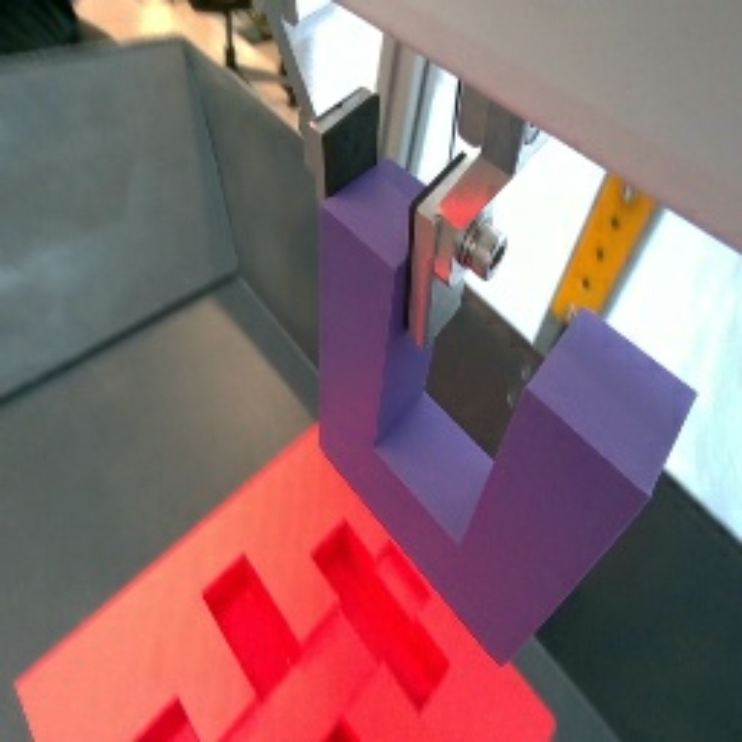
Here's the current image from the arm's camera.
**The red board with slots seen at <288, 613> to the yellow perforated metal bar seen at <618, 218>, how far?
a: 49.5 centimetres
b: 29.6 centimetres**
b

